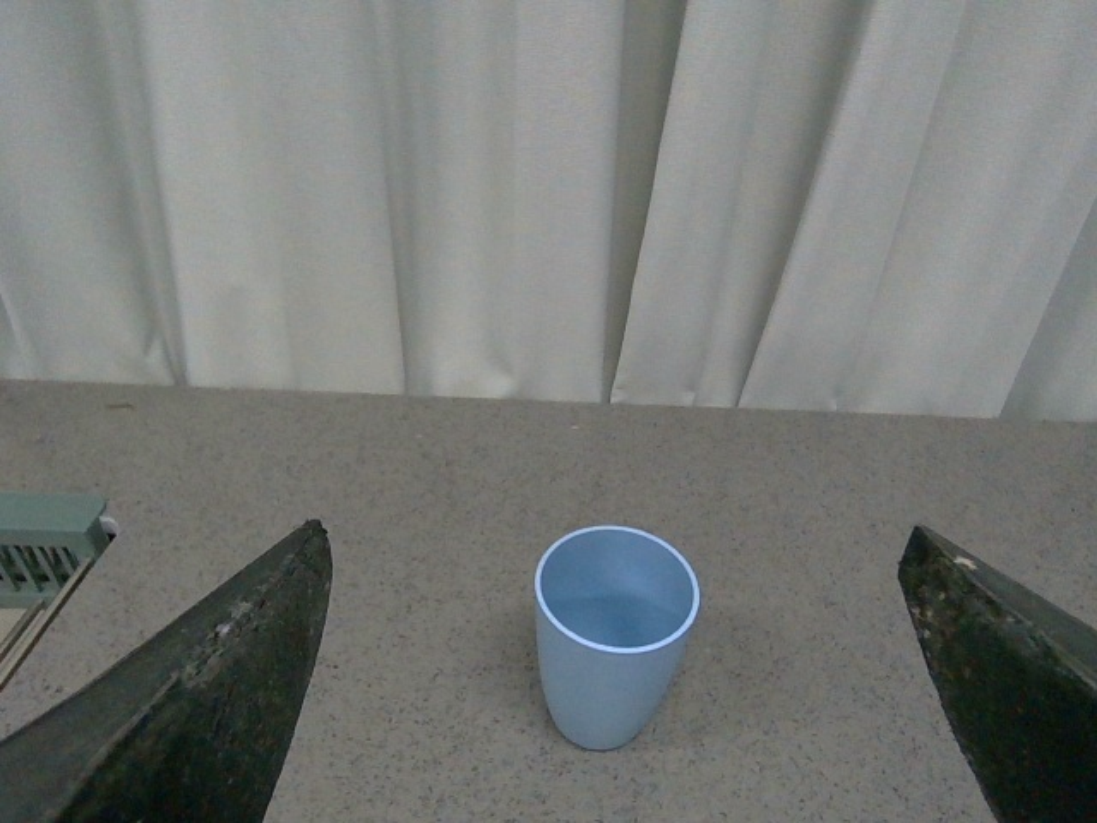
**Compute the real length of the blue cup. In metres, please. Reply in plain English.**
At full length, the blue cup measures close to 0.117 meters.

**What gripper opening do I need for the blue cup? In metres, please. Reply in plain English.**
From the image, the width of the blue cup is estimated at 0.072 meters.

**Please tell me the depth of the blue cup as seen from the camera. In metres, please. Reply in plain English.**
Seen from the camera, the blue cup lies at a depth of 0.299 meters.

